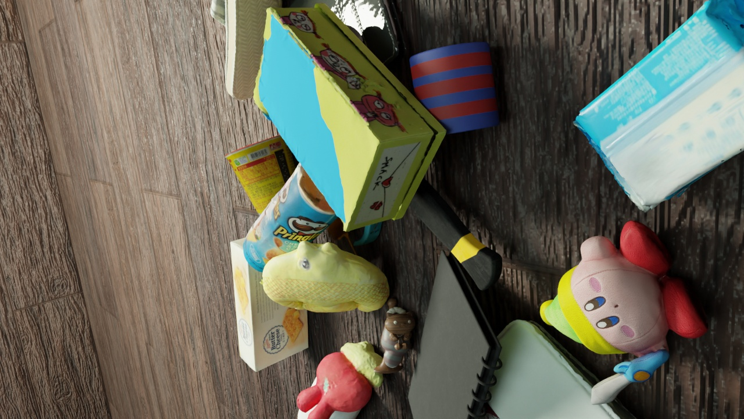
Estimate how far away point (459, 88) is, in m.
0.487
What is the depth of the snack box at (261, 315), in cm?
84.8
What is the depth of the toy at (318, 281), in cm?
68.8
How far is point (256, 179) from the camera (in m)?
0.741
